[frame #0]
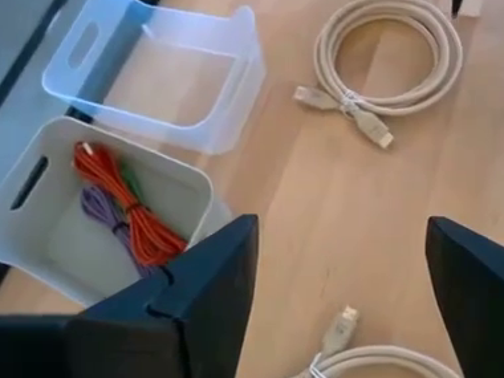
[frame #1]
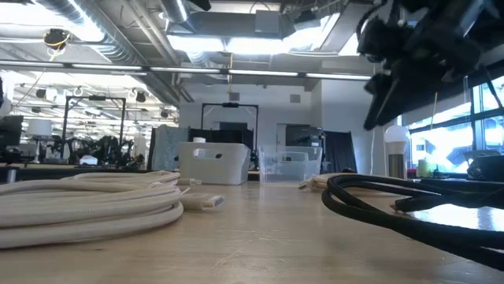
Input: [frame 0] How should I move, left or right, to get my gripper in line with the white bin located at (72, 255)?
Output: left
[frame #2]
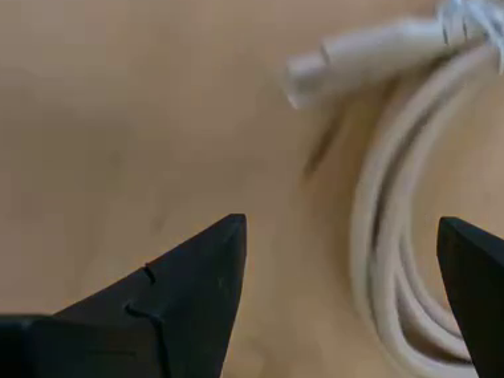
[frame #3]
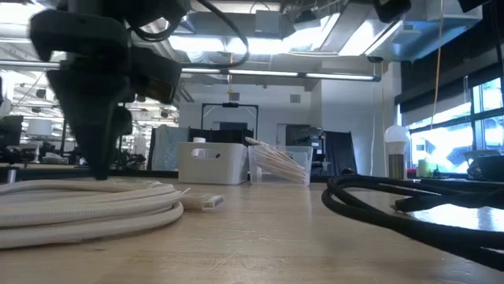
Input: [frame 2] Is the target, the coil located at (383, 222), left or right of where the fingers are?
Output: right
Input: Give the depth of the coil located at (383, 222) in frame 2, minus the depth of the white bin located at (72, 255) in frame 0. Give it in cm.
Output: -30.0
